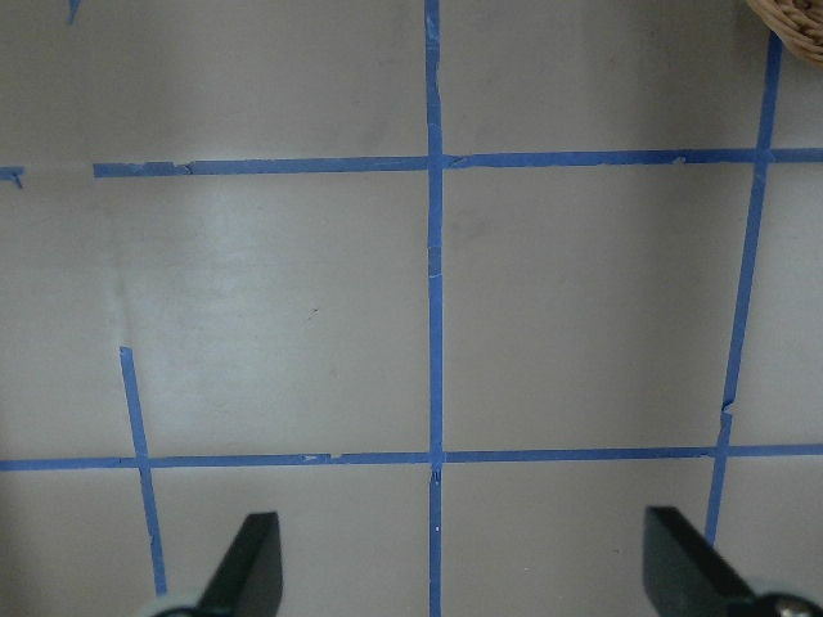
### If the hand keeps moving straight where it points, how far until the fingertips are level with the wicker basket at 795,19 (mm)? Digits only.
200

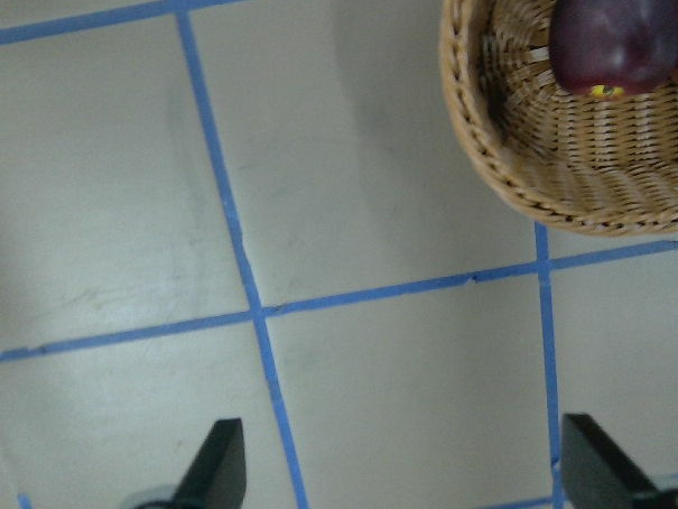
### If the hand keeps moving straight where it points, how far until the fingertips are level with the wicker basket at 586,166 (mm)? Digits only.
242

